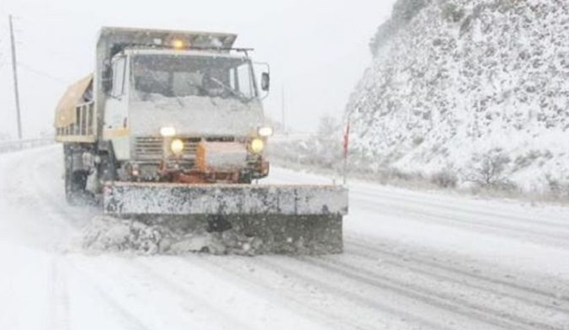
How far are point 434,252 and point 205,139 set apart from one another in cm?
299

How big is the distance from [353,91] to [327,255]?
1345 inches

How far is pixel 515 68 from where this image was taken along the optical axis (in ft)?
85.9

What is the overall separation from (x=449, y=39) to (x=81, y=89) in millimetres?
20327

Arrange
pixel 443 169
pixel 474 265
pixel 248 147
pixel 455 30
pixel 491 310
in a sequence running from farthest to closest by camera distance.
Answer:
pixel 455 30
pixel 443 169
pixel 248 147
pixel 474 265
pixel 491 310

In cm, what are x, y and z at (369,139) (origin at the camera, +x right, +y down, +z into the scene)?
(352, -106, 3134)

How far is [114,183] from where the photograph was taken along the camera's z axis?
315 inches

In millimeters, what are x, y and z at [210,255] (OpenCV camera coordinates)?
(-765, 940, 7924)

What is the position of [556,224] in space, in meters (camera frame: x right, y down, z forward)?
(3.95, 0.86, 11.02)

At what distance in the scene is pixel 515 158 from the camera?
2248 centimetres

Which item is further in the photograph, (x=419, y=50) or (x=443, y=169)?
(x=419, y=50)

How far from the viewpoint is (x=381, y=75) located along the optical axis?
116 ft

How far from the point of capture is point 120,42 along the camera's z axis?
11128 mm

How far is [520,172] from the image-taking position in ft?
70.8

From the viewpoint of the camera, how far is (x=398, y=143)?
28.9 meters

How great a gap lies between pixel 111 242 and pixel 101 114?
3.73 m

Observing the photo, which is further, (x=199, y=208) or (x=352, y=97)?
(x=352, y=97)

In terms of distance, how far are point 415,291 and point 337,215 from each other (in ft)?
6.94

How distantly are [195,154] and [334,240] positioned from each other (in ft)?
6.43

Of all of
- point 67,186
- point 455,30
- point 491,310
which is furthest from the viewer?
point 455,30

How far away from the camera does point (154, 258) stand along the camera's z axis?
7.66 m

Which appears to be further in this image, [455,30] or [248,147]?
[455,30]

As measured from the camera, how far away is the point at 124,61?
983 centimetres
